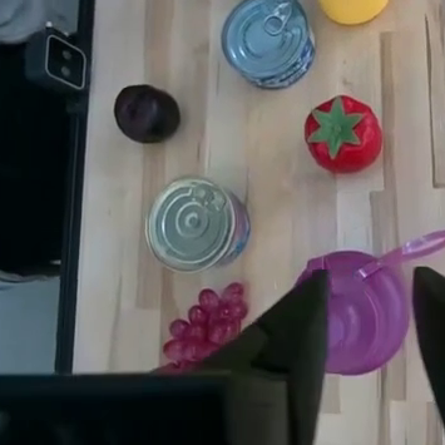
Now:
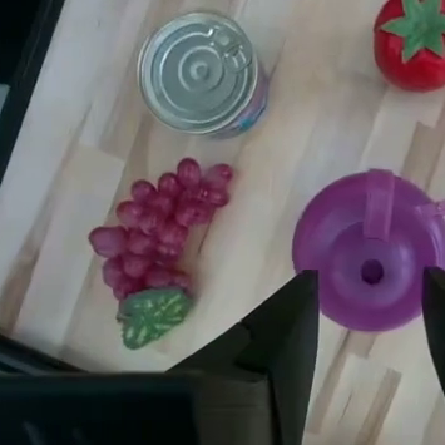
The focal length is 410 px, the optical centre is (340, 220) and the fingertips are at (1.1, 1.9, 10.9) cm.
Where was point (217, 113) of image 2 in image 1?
[215, 247]
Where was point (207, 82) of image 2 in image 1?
[199, 227]
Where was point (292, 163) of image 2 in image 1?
[286, 261]
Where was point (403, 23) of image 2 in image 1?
[322, 131]
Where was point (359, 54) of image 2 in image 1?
[304, 160]
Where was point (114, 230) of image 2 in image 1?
[168, 367]
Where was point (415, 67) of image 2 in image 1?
[343, 158]
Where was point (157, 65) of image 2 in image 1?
[160, 229]
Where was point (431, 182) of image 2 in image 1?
[398, 233]
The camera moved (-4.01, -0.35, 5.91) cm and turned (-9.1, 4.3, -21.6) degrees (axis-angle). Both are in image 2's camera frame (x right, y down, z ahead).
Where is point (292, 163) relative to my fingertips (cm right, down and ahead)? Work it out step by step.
In image 1: (286, 261)
Lens distortion: small
Without the rotation = (286, 261) rotated by (9.1, -4.3, 21.6) degrees = (256, 168)
Parallax in x = 256 − 292 = -36 px
Pixels from centre = 256 − 340 = -84 px
Depth = (focal length × move right − pixels from centre × move ahead) ÷ parallax = (410 × (-4.01) − (-84) × 5.91) ÷ (-36) = (-1644.1 − (-496.44)) ÷ (-36) = -1147.66 ÷ (-36) = 31.9 cm
Right of the camera = (x − centre x) × depth ÷ focal length = (292 − 340) × 31.9 ÷ 410 = -3.7 cm
Down from the camera = (y − centre y) × depth ÷ focal length = (163 − 220) × 31.9 ÷ 410 = -4.4 cm
From the fingertips = (right, down, depth) − fingertips = (-3.7, -4.4, 31.9) − (1.1, 1.9, 10.9) = (-4.8, -6.3, 21.0) cm
Between the fingers? no
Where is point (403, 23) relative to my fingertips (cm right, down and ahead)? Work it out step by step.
In image 1: (322, 131)
Lens distortion: small
Without the rotation = (322, 131) rotated by (9.1, -4.3, 21.6) degrees = (339, 55)
Parallax in x = 339 − 403 = -64 px
Pixels from centre = 339 − 340 = -1 px
Depth = (focal length × move right − pixels from centre × move ahead) ÷ parallax = (410 × (-4.01) − (-1) × 5.91) ÷ (-64) = (-1644.1 − (-5.91)) ÷ (-64) = -1638.19 ÷ (-64) = 25.6 cm
Right of the camera = (x − centre x) × depth ÷ focal length = (403 − 340) × 25.6 ÷ 410 = 3.9 cm
Down from the camera = (y − centre y) × depth ÷ focal length = (23 − 220) × 25.6 ÷ 410 = -12.3 cm
From the fingertips = (right, down, depth) − fingertips = (3.9, -12.3, 25.6) − (1.1, 1.9, 10.9) = (2.8, -14.2, 14.7) cm
Between the fingers? no
